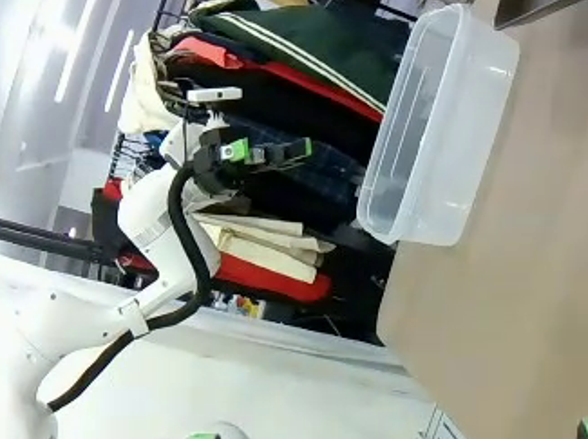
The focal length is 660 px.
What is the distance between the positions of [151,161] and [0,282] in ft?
2.13

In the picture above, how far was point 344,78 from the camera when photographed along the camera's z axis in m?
1.90

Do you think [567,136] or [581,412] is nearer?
[581,412]

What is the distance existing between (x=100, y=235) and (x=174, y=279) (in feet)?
4.55

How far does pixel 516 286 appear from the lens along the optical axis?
0.67 m

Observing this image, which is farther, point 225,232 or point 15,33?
point 15,33

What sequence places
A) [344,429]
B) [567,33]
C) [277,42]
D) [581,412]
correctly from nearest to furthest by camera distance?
1. [581,412]
2. [567,33]
3. [277,42]
4. [344,429]

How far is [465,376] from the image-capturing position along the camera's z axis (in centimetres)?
72.8

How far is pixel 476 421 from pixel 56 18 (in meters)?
4.76

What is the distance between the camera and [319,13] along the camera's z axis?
6.340ft

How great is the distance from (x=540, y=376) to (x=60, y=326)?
663mm

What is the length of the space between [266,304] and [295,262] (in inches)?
20.68

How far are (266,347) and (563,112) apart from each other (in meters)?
1.64

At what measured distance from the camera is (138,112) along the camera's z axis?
203.6cm

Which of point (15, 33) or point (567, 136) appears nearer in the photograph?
point (567, 136)

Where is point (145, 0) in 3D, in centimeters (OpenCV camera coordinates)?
(-164.6, -235.2, 669.4)

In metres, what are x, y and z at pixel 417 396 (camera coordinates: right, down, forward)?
(0.411, 0.603, 2.132)

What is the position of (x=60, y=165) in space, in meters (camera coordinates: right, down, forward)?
(-2.284, -0.540, 6.094)

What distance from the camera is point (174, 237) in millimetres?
907

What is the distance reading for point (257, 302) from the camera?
2.62 m

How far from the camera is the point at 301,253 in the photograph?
2.14 metres

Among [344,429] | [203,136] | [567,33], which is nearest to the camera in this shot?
[567,33]

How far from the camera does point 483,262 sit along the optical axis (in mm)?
764
